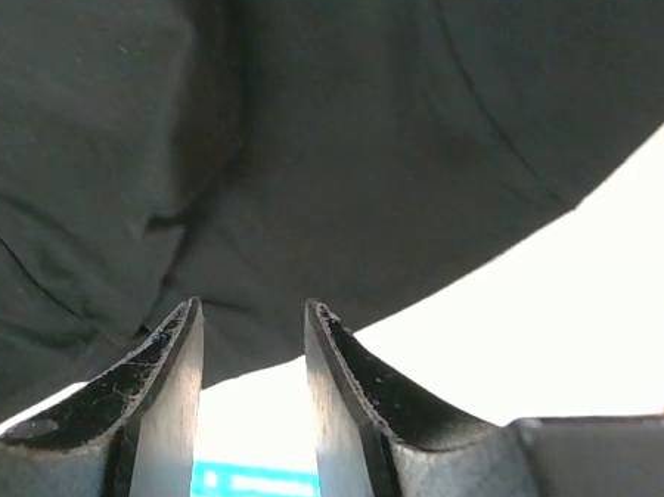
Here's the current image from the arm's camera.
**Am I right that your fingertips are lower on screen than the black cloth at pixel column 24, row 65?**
Yes.

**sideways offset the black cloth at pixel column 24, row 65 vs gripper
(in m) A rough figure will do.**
The TCP must translate sideways to align with the black cloth at pixel column 24, row 65, by 0.08 m to the left.

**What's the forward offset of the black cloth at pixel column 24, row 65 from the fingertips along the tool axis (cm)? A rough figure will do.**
The black cloth at pixel column 24, row 65 lies ahead of the gripper tips, along the gripper axis, by 10 cm.

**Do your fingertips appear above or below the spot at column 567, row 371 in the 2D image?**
The fingertips appear above the spot at column 567, row 371 in the 2D image.

